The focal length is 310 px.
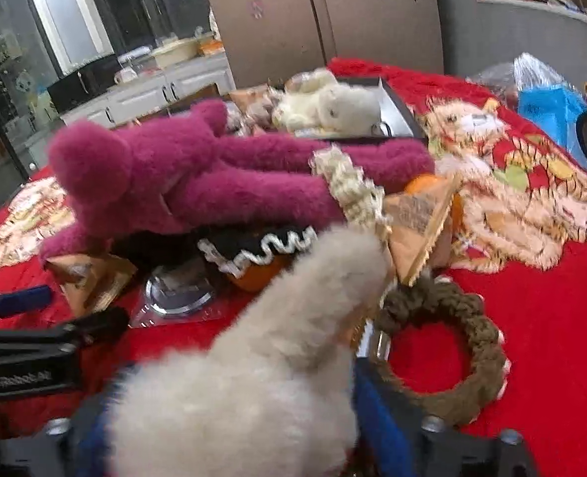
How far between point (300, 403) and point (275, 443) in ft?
0.039

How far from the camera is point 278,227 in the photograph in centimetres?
13.9

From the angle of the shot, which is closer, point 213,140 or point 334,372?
point 334,372

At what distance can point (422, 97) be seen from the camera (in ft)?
1.187

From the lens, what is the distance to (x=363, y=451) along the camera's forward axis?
0.292ft

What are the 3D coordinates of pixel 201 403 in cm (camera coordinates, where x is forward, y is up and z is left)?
(5.7, -3.6, 1.9)

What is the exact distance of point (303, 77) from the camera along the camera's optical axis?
0.264m

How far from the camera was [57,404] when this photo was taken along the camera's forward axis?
0.113 meters

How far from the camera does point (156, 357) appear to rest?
0.136 metres

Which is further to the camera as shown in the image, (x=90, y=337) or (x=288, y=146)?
(x=288, y=146)

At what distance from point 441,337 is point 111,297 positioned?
194mm

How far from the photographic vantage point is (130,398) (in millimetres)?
60

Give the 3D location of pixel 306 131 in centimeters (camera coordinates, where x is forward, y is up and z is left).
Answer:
(26.1, 9.5, -1.3)

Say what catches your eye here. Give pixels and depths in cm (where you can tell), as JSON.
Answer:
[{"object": "cream fluffy earmuff", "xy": [254, 415], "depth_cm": 5.7}, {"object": "braided brown ring", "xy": [453, 345]}]

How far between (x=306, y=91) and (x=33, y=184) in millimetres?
567

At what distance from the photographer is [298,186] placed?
147mm

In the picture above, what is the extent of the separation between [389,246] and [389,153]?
0.080 m

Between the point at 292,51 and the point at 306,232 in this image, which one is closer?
the point at 306,232
